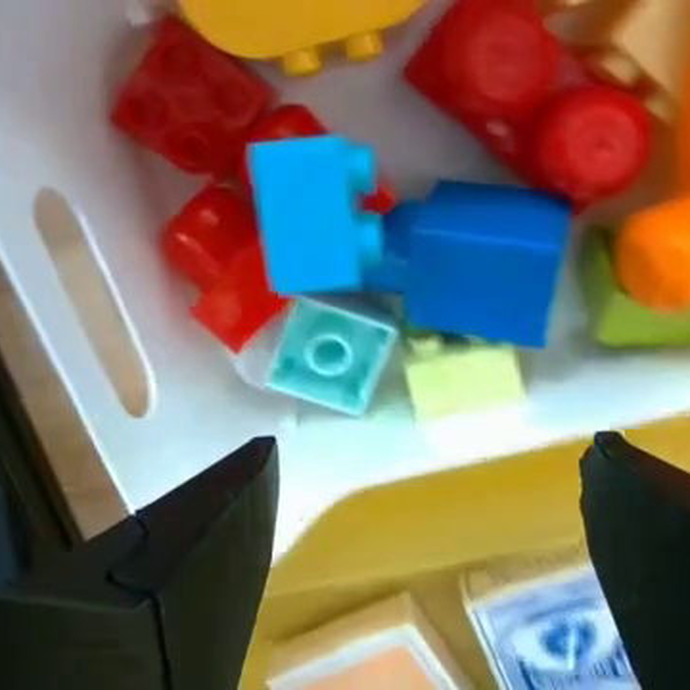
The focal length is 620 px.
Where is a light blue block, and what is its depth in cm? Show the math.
Location: (336, 342)
Edge pixels: (280, 336), (382, 370)
Size in the image = sqrt((382 - 280)^2 + (370 - 336)^2) = 108 px
Real size ≈ 3.2 cm
Depth = focal length * real size / size in the image = 620 * 3.2 / 108 = 18.4 cm
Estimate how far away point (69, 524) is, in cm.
23.4
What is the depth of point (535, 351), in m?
0.197
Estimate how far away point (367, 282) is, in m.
0.173
